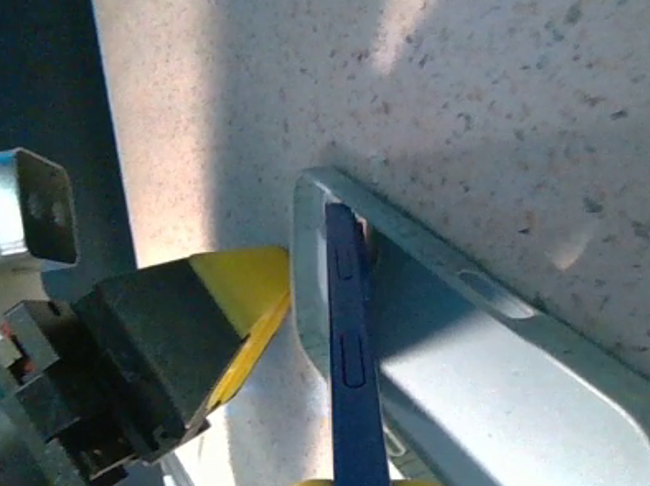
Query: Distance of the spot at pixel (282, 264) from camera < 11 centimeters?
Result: No
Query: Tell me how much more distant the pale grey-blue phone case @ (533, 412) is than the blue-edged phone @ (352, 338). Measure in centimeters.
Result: 2.6 centimeters
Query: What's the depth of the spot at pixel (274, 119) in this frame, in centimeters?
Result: 25.3 centimeters
